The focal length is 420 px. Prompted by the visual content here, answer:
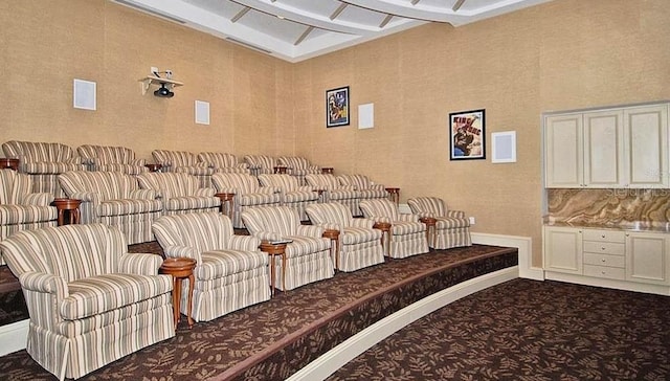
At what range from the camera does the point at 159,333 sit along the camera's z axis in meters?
2.98

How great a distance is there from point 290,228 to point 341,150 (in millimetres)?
4137

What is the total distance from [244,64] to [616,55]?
6526 millimetres

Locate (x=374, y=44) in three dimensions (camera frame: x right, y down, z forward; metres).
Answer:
(0.79, -2.93, 8.38)

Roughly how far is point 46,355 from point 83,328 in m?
0.32

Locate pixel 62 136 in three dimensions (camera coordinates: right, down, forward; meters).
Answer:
(-3.98, -0.79, 6.11)

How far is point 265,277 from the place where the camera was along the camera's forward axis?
3949 mm

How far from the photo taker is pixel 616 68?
573 cm

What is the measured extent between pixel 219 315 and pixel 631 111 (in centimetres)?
584

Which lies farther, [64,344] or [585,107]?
[585,107]

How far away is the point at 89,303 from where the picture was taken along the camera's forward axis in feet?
8.38

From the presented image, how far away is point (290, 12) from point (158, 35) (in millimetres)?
2363

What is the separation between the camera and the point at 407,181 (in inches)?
311

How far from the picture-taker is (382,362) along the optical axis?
11.4 ft

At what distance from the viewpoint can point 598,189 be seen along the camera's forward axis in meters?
6.14

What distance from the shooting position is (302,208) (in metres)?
6.87

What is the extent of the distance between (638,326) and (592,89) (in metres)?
3.33

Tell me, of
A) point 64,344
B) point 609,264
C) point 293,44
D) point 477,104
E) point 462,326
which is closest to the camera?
point 64,344

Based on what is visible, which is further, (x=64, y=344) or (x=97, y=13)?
(x=97, y=13)

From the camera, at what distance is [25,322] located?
298cm

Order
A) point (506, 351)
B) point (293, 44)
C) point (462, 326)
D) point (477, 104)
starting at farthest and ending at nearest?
point (293, 44) → point (477, 104) → point (462, 326) → point (506, 351)

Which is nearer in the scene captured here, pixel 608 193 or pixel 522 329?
pixel 522 329

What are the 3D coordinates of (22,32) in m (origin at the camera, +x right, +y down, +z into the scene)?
(-4.24, -2.14, 5.67)
